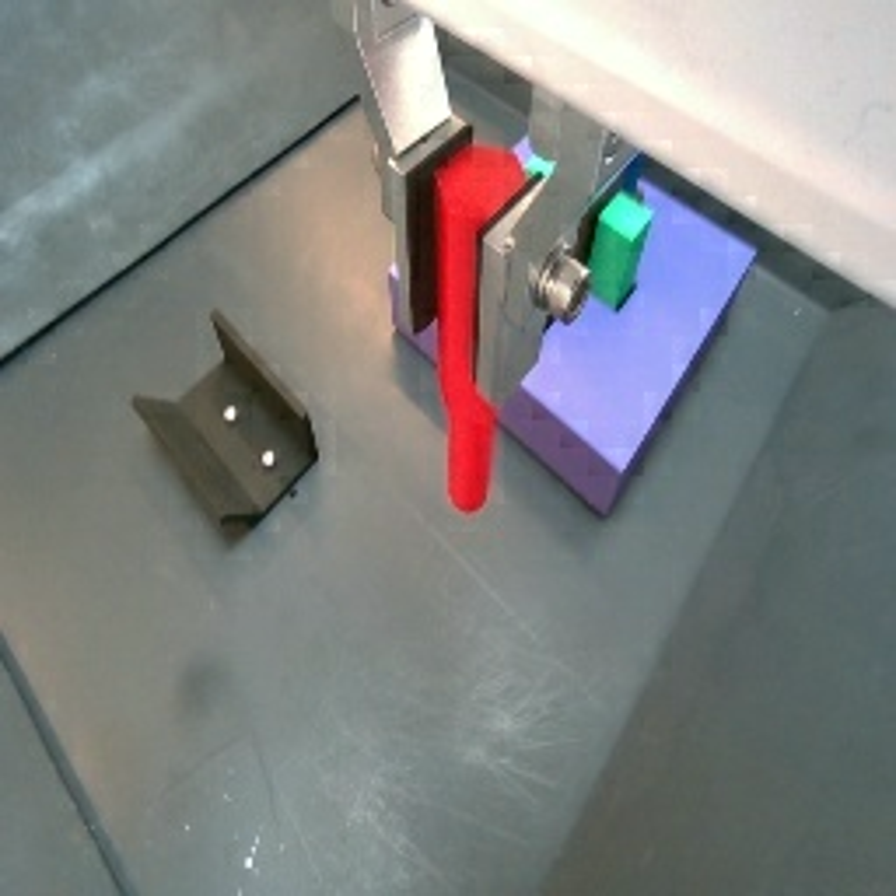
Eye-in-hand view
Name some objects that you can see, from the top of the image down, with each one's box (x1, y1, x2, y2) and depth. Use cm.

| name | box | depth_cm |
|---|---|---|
| purple block | [500, 182, 756, 514] | 41.3 |
| green block | [588, 192, 654, 312] | 40.9 |
| black metal bracket | [133, 312, 318, 528] | 45.1 |

